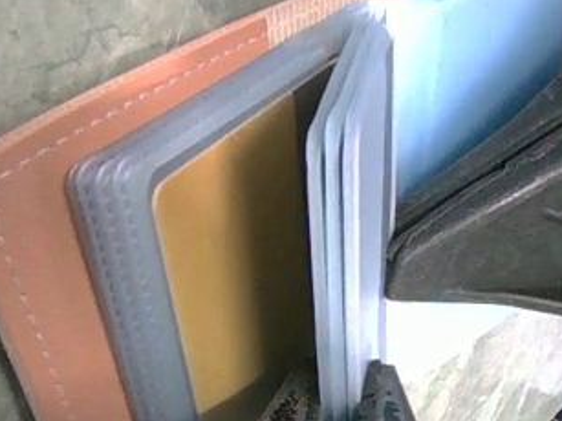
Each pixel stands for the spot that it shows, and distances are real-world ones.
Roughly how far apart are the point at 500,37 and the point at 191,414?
0.11m

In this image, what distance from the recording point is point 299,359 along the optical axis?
0.15 metres

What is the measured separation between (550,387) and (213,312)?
26.3 cm

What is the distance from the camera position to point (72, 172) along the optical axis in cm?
10.7

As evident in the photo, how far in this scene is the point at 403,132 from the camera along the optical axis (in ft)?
0.52

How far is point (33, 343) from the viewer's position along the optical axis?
0.11 meters

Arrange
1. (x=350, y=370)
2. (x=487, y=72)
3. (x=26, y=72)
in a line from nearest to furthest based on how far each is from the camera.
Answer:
(x=26, y=72)
(x=350, y=370)
(x=487, y=72)

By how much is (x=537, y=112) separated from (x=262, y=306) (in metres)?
0.07

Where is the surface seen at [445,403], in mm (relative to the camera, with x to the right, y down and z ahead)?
(52, 61, 242)

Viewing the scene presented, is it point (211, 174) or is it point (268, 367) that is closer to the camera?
point (211, 174)

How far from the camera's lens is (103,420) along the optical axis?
12.1cm

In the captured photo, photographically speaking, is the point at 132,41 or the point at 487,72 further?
the point at 487,72

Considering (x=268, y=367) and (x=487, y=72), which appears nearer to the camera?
(x=268, y=367)

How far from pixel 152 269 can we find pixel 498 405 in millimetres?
212

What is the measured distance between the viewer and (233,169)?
12.2 centimetres

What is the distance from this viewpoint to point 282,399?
0.12 meters

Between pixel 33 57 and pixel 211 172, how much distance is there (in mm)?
28

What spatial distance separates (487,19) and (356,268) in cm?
7.5

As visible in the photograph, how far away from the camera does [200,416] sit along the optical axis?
129 mm

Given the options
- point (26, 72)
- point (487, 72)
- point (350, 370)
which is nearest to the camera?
point (26, 72)

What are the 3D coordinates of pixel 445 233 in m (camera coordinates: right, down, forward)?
(0.033, 0.005, 0.154)

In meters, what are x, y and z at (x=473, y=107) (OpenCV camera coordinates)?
(0.043, -0.023, 0.174)

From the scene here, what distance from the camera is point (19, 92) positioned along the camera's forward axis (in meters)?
0.10
